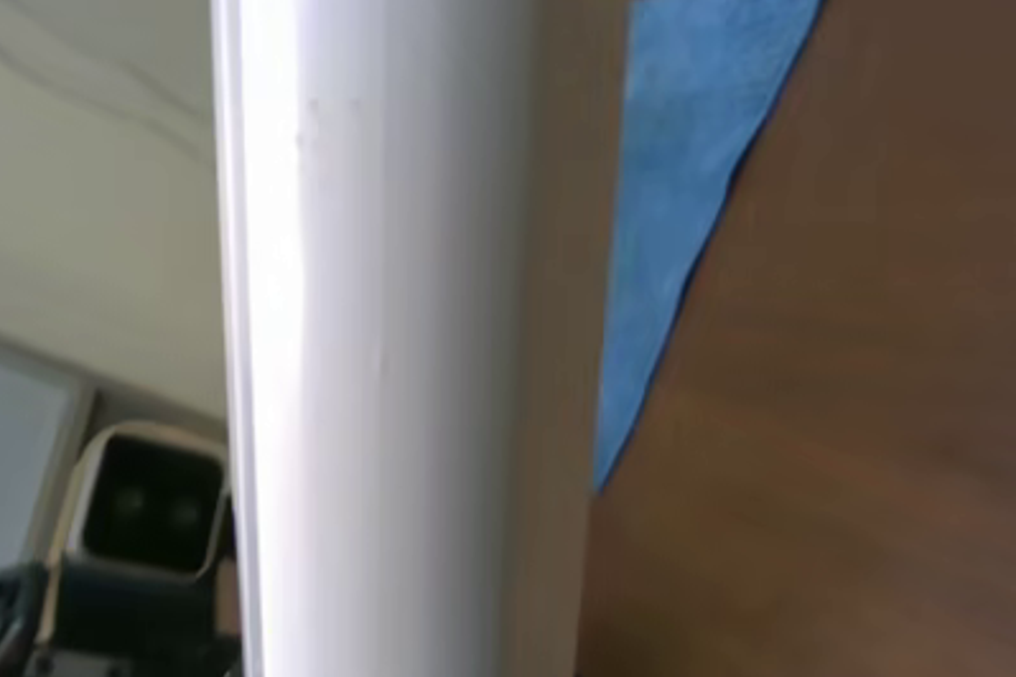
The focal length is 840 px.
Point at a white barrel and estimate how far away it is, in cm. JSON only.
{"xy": [418, 52], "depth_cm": 4.7}
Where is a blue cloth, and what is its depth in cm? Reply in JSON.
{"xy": [719, 29], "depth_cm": 46.7}
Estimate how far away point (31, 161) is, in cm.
155.6
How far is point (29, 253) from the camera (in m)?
1.586
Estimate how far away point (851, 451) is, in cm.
31.7
